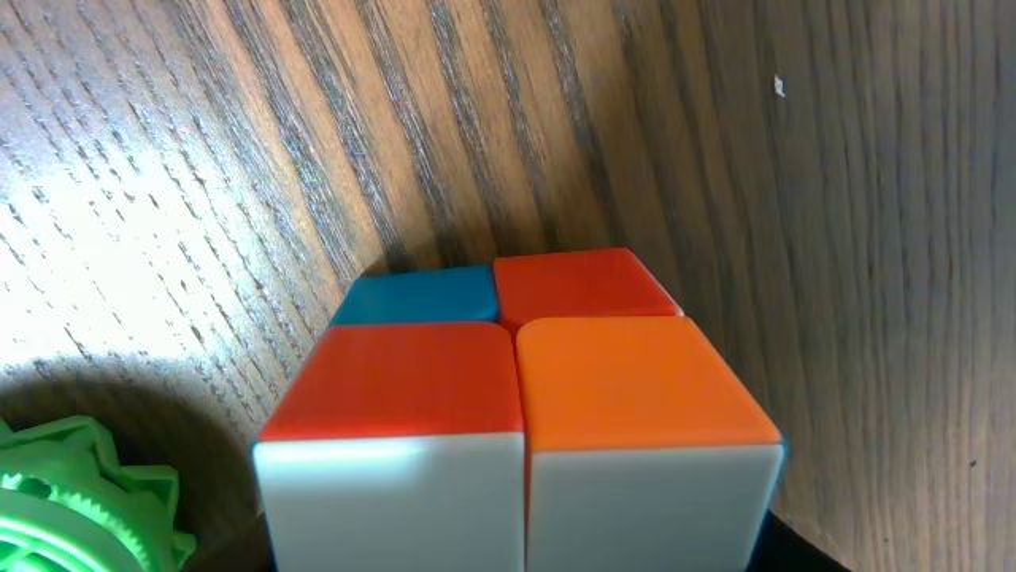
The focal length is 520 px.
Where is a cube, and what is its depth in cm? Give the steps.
Position in the image: (658, 442)
Endpoints: (529, 446), (781, 441)
Apparent span = sqrt((781 - 529)^2 + (446 - 441)^2) = 252 px
Actual span ≈ 2.6 cm
Distance = focal length * actual span / apparent span = 520 * 2.6 / 252 = 5.4 cm
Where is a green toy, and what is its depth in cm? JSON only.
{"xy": [86, 507], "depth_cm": 7.6}
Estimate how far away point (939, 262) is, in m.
0.122
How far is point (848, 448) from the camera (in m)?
0.135
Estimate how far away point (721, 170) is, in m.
0.102
